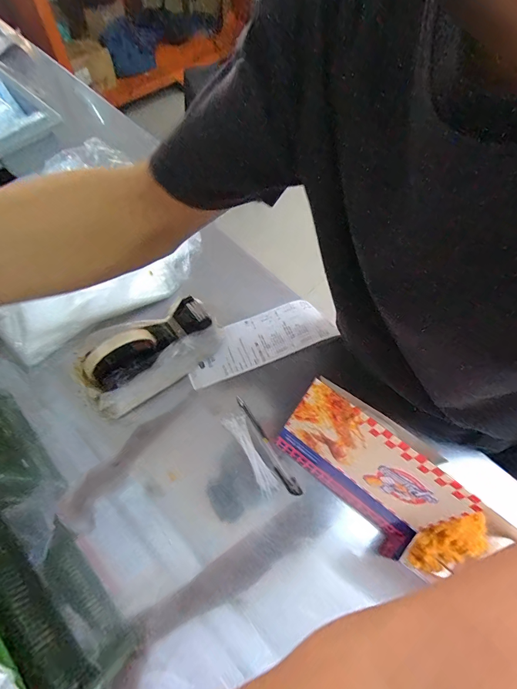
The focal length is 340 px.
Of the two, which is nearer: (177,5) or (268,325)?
(268,325)

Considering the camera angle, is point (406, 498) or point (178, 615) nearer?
point (406, 498)

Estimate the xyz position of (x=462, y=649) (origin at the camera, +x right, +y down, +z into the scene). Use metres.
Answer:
(0.057, 0.086, 0.095)

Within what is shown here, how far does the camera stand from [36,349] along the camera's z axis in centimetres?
45.3

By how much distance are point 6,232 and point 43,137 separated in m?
0.458

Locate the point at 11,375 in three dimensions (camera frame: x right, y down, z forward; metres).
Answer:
(-0.521, 0.066, 0.712)

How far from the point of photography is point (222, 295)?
54.2cm

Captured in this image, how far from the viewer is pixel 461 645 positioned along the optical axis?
3.76 inches

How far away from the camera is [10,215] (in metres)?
0.227

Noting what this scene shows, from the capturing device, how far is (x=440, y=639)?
10.0cm

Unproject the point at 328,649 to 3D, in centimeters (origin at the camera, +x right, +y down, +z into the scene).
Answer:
(2.5, 10.8, 12.0)

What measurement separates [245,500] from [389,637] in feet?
2.538

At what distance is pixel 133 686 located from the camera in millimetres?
456

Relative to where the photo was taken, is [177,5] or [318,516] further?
[177,5]

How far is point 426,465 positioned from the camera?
295 millimetres

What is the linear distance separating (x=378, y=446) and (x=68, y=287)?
0.304 metres

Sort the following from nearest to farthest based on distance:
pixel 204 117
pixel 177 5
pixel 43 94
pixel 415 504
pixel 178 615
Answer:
pixel 204 117, pixel 415 504, pixel 178 615, pixel 43 94, pixel 177 5

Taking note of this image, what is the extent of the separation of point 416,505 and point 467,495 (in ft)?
0.194

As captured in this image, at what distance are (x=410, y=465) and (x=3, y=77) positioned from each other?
0.871 meters

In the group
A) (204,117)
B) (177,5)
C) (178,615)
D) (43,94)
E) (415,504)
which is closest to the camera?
(204,117)

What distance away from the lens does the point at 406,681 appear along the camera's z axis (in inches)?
3.84

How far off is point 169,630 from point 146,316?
48.5 centimetres

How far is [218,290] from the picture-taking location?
54.1 centimetres
